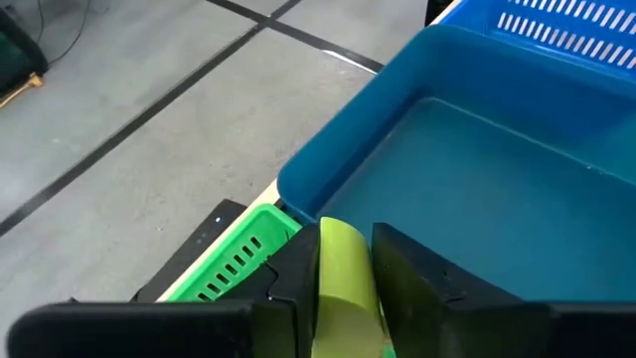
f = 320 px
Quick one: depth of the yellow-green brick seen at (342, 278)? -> 0.08 meters.
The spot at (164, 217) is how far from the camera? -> 1.32 meters.
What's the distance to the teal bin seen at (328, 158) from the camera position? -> 0.22 meters.
